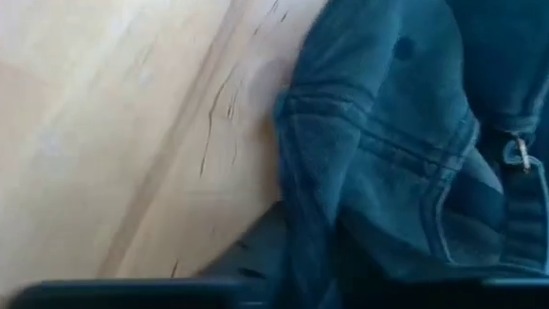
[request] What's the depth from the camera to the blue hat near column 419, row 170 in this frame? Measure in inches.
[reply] 4.9 in
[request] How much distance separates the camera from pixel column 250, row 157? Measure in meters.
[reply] 0.119 m
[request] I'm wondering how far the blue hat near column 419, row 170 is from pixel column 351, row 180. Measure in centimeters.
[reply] 3.2 cm
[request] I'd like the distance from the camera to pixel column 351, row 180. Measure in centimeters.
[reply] 11.6 cm
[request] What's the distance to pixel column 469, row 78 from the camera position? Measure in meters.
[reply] 0.138 m
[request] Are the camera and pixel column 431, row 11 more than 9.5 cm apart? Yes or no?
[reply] yes
